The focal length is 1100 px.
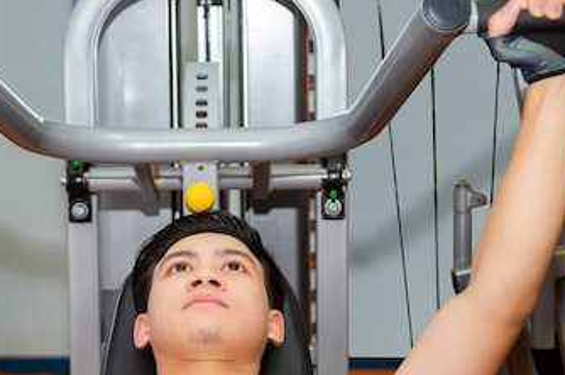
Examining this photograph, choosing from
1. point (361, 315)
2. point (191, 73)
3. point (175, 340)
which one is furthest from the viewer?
point (361, 315)

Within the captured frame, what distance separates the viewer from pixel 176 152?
63.8 inches

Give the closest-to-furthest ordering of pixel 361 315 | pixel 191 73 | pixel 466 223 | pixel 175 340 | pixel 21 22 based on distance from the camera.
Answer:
pixel 175 340 < pixel 191 73 < pixel 466 223 < pixel 361 315 < pixel 21 22

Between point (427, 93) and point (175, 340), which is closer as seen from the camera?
point (175, 340)

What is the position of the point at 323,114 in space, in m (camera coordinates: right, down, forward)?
(0.07, -0.12, 1.88)

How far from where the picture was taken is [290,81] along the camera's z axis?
7.11 feet

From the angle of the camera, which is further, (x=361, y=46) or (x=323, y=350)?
(x=361, y=46)

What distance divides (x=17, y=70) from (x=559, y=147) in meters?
3.28

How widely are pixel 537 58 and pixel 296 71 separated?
2.63 feet

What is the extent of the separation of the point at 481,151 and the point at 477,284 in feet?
6.83

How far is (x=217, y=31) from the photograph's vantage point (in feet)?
6.75

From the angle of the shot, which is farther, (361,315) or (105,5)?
(361,315)

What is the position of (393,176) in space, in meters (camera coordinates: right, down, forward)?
(0.34, -0.03, 3.48)

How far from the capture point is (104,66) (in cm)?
216

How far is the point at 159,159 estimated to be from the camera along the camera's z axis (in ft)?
5.31

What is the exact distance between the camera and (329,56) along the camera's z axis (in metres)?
1.87

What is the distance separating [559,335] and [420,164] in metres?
1.31

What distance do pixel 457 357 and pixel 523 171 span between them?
0.27 metres

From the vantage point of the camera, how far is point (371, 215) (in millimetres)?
3540

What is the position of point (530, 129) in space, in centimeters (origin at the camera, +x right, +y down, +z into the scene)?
(33, -8, 149)

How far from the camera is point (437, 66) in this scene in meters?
3.61

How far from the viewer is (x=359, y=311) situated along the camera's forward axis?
11.0 ft

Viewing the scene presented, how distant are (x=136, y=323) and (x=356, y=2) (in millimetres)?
1804
